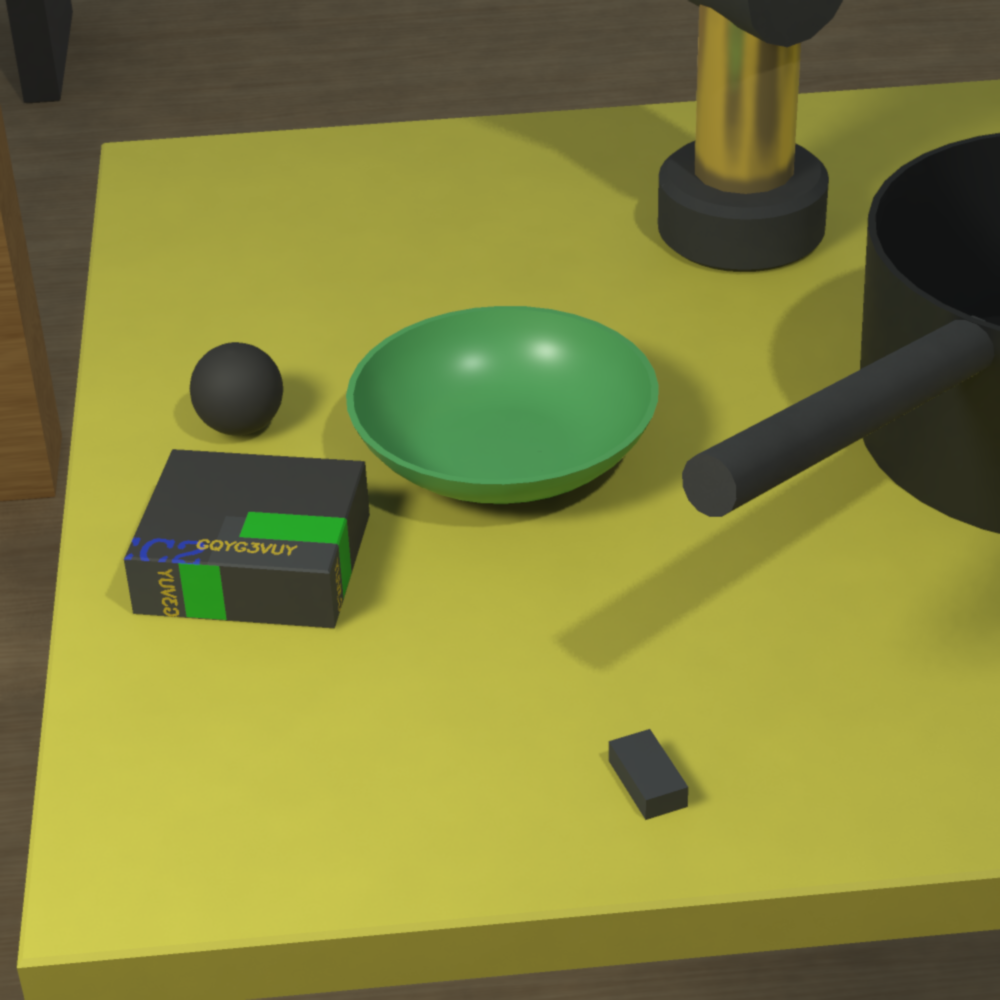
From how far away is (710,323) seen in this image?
100.1cm

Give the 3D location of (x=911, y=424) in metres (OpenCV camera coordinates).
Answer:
(0.164, -0.030, 0.876)

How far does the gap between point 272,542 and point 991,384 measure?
0.28 meters

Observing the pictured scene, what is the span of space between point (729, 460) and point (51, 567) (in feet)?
5.70

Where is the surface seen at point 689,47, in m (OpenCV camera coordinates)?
(0.285, -0.681, 3.298)

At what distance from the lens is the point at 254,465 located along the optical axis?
2.875 ft

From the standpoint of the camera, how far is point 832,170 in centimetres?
111.0

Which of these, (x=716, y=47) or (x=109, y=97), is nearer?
(x=716, y=47)

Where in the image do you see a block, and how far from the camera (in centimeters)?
(648,774), 75.9 centimeters

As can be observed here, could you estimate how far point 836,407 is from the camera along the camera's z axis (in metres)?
0.75

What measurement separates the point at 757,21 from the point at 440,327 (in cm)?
19.1

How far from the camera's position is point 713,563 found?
2.836 feet

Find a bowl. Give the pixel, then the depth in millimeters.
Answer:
(502, 402), 949 millimeters

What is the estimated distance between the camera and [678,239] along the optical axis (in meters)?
1.04

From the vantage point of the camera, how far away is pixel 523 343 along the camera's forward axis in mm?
958

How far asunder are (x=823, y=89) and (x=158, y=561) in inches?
98.42

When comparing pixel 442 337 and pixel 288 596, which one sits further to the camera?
pixel 442 337

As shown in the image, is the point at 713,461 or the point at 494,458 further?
the point at 494,458

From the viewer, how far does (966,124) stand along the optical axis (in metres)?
1.15
